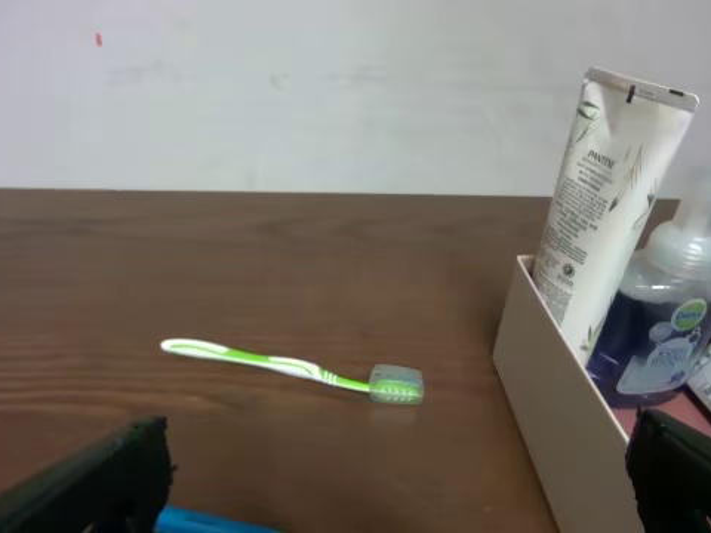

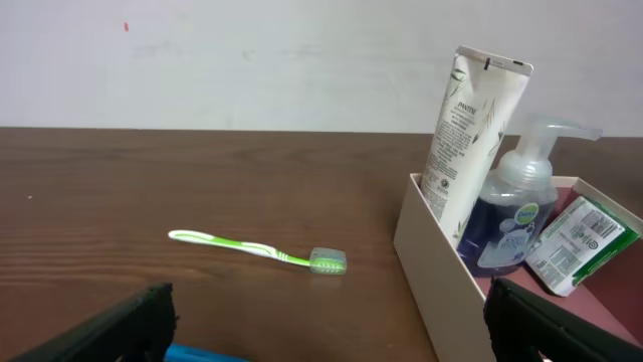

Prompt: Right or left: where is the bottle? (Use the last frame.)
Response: right

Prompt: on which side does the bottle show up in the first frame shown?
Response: right

